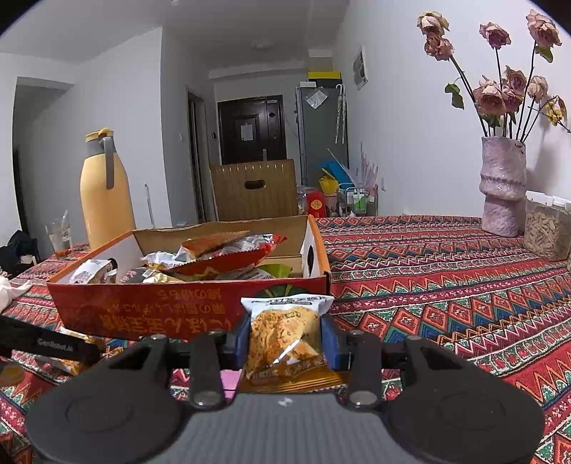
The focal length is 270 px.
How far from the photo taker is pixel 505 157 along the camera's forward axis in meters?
0.417

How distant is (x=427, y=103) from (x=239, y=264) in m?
1.248

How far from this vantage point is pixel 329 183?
2525 mm

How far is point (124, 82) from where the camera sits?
2080mm

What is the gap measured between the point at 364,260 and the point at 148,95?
296.3cm

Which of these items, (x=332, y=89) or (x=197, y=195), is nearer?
(x=332, y=89)

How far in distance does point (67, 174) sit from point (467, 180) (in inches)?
155.18

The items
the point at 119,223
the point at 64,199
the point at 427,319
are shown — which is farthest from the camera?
the point at 64,199

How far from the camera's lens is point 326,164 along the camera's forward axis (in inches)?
105.19

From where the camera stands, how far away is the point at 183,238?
432 millimetres

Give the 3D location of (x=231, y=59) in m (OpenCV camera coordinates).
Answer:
(-0.889, -3.207, 3.334)

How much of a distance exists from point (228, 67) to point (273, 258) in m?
4.681

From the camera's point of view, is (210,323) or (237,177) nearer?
(210,323)

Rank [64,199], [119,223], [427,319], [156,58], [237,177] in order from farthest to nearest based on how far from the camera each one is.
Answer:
[64,199] > [156,58] > [237,177] > [119,223] > [427,319]

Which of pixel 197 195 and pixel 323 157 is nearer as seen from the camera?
pixel 323 157

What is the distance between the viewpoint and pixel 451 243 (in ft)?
1.514

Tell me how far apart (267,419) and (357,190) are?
6.582ft

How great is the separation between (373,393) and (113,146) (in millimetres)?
668

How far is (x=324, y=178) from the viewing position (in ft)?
8.466

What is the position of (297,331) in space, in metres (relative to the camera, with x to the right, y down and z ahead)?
(0.005, 0.035, 0.124)

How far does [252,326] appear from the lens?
0.127 metres

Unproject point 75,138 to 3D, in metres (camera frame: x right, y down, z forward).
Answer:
(-2.641, -1.488, 2.262)

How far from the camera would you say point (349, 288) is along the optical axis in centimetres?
32.8
